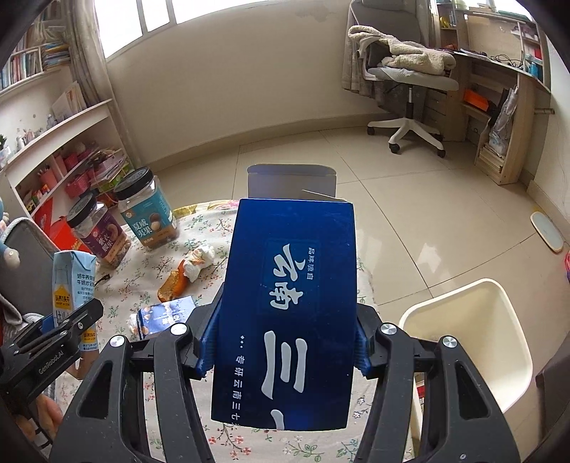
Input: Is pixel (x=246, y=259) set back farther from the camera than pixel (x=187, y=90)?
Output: No.
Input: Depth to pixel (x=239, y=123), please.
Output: Approx. 140.2 cm.
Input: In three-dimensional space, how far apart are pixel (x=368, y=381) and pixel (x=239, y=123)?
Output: Approx. 159.1 cm.
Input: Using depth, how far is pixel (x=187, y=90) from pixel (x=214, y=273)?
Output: Approx. 141.4 cm.
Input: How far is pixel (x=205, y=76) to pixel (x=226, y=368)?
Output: Approx. 159.2 cm.
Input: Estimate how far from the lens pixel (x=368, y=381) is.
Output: Approx. 19.8 cm.
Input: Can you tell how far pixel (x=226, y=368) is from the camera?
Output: Approx. 7.1 cm.
